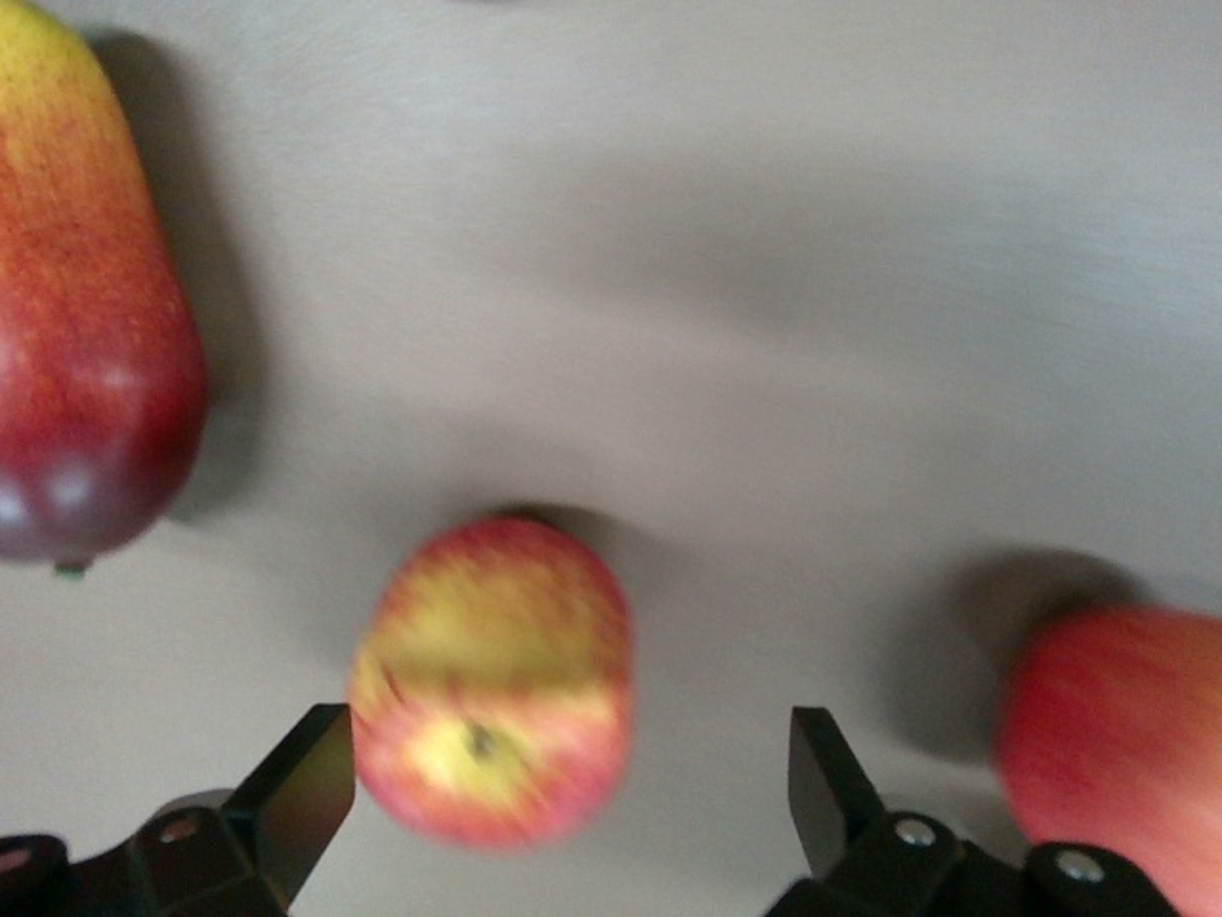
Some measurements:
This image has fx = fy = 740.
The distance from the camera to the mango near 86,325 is one hundred forty-seven millimetres.
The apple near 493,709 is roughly sixty-three millimetres across.
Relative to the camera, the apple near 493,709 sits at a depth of one hundred fifty-seven millimetres.
